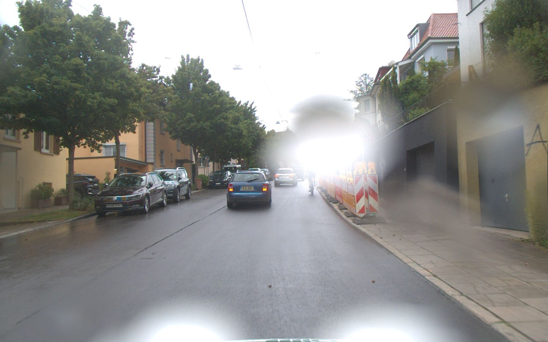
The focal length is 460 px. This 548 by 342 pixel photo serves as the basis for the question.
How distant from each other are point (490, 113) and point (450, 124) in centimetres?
165

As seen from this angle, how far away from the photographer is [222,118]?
38.2 m

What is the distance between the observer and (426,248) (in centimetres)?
842

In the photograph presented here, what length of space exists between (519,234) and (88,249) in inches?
343

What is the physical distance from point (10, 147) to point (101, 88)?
5396 mm

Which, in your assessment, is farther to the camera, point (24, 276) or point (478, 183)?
point (478, 183)

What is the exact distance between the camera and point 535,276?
621 centimetres

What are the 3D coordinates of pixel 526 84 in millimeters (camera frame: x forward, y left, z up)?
(9170, -4926, 1587)

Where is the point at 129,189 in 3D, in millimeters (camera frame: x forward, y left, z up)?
(16678, 5389, -725)

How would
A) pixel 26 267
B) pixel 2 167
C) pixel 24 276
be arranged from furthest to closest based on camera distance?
pixel 2 167 > pixel 26 267 > pixel 24 276

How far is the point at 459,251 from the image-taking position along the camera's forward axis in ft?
26.6

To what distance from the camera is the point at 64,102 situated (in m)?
17.1

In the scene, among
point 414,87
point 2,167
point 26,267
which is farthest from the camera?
point 414,87

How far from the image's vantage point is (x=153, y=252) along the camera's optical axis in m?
8.19

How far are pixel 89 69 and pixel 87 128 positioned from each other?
2645 millimetres

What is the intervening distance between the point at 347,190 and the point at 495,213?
5719 mm

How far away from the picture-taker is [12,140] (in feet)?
69.2

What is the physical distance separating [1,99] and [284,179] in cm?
2434

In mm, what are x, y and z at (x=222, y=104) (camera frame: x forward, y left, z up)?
(38959, 4732, 5153)

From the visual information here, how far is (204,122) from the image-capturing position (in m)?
38.9

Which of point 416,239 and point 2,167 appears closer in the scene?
point 416,239

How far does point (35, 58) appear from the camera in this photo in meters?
17.5
